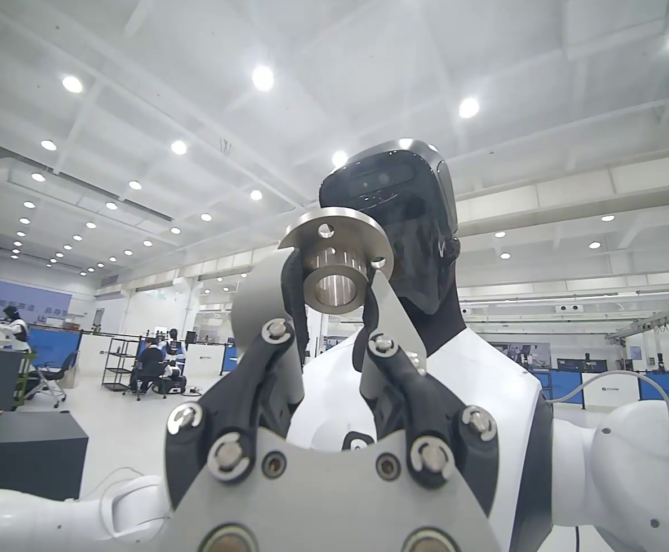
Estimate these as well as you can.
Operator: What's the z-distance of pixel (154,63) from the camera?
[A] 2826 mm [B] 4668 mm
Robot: [A] 2826 mm
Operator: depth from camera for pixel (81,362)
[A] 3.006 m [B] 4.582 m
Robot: [B] 4.582 m
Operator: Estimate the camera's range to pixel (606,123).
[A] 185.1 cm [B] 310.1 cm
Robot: [B] 310.1 cm
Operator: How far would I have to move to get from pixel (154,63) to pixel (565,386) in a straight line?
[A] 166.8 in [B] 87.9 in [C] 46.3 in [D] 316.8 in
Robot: [D] 316.8 in
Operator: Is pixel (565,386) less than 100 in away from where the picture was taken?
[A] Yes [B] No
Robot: [B] No
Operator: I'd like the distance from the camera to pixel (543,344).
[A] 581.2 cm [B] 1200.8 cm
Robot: [A] 581.2 cm
